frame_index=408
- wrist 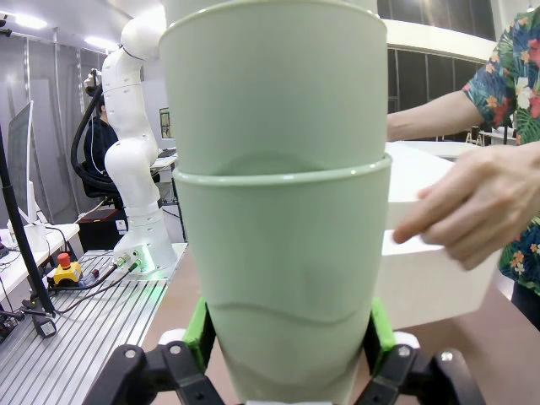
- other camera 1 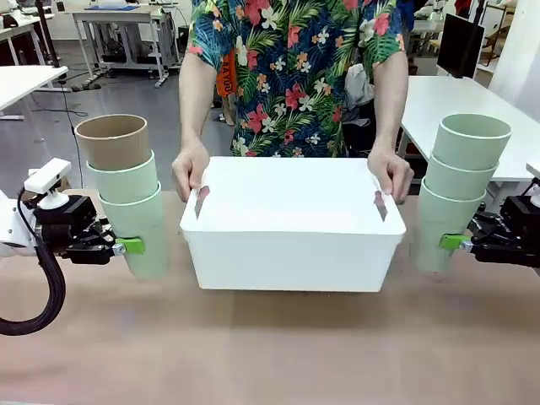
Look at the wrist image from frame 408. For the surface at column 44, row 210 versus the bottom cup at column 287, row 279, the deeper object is the surface at column 44, row 210.
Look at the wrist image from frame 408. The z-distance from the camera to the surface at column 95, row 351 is 54.5 cm.
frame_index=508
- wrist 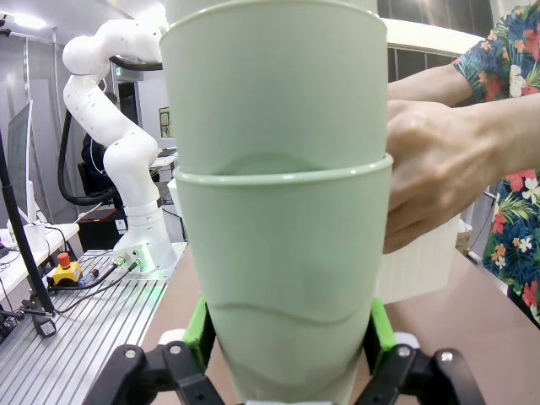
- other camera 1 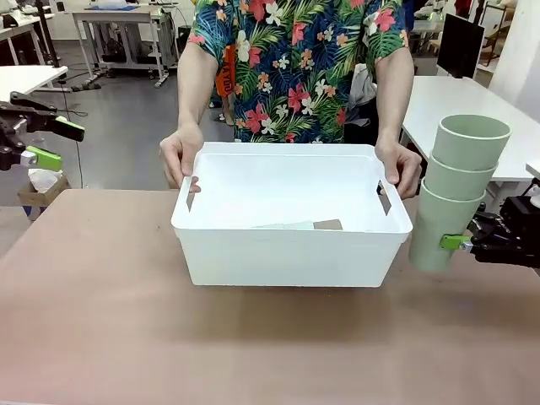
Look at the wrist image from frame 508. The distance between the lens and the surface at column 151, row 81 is 505.3 cm.
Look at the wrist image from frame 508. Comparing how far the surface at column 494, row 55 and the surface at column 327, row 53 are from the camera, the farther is the surface at column 494, row 55.
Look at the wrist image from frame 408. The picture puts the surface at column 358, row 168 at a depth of 6.9 cm.
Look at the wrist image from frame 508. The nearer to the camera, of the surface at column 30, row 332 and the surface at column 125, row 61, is the surface at column 30, row 332.
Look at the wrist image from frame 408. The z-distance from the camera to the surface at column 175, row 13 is 5.9 cm.
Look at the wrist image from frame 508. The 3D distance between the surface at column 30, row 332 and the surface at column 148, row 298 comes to 35.8 cm.
